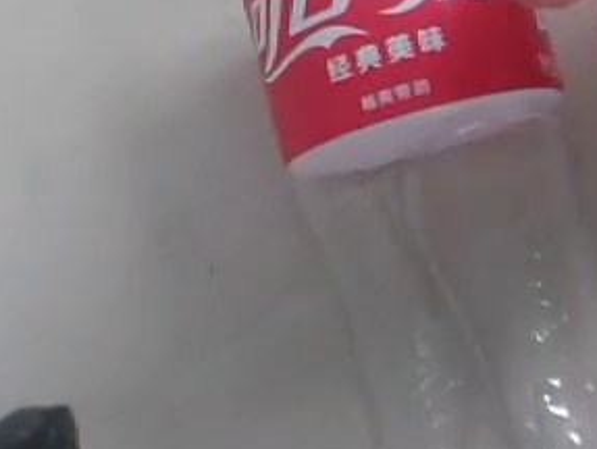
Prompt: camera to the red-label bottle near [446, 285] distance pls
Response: The camera sees the red-label bottle near [446, 285] at a depth of 24.8 centimeters.

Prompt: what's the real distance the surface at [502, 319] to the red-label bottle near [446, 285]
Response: Taking depth into account, the surface at [502, 319] and the red-label bottle near [446, 285] are 1.6 centimeters apart.

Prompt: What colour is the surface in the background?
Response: Light grey or off-white

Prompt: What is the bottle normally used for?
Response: It is normally used for holding a drink.

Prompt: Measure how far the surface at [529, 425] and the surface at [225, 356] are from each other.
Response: The distance separating the surface at [529, 425] and the surface at [225, 356] is roughly 7.6 centimeters.

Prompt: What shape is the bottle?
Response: It is roughly cylindrical.

